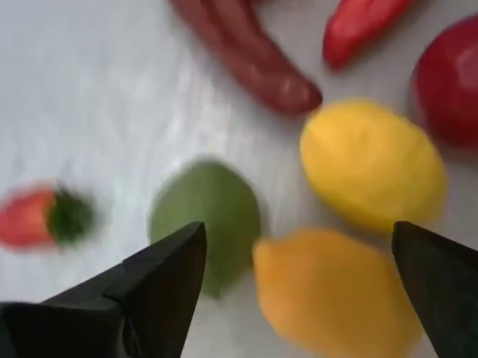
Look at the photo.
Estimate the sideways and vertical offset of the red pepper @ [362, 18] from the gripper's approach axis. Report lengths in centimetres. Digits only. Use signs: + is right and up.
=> [3.7, 7.8]
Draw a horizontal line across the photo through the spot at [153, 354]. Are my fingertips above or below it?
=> above
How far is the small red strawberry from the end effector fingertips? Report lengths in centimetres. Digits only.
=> 11.5
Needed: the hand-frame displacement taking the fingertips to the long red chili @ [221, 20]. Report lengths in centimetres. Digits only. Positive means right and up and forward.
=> [-3.4, 7.6, 7.8]
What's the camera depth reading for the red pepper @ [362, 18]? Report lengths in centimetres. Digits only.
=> 16.3
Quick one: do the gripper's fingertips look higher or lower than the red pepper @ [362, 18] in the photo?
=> lower
